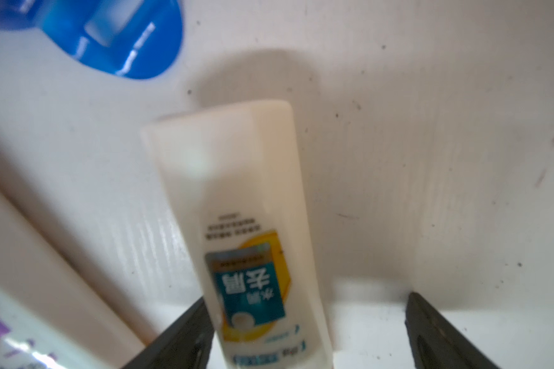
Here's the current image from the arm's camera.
lateral correction for the white bottle at [254, 297]:
left by 1.7 cm
Own-frame vertical gripper shift toward the white bottle at [254, 297]:
up
lens-to-white bottle at [254, 297] distance:
6.6 cm
